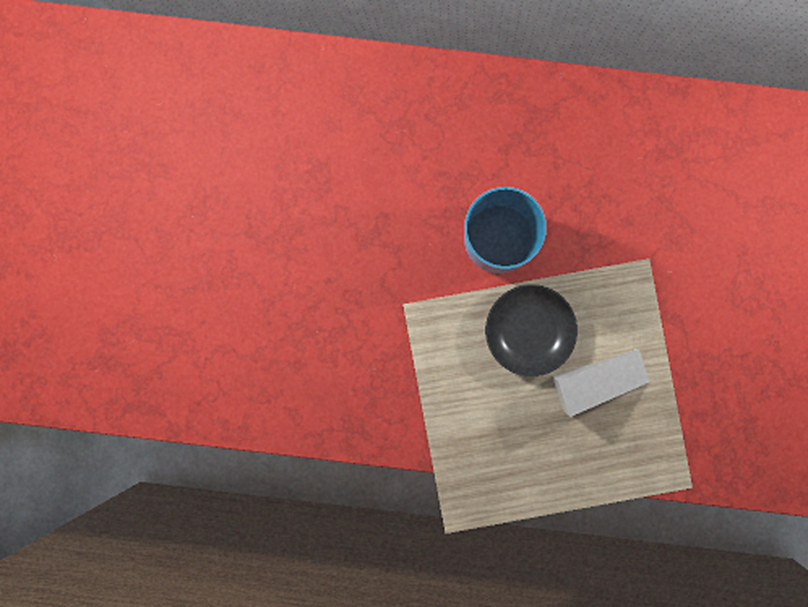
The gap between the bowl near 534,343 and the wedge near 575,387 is 0.010 metres.
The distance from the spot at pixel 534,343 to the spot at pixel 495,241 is 0.156 metres.
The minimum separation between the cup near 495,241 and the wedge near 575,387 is 0.161 metres.
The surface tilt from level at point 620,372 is 25 degrees.
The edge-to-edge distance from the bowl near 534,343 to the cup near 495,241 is 0.023 metres.
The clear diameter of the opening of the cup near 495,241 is 0.093 metres.
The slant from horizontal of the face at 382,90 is 0 degrees.
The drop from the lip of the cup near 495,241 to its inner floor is 0.141 metres.
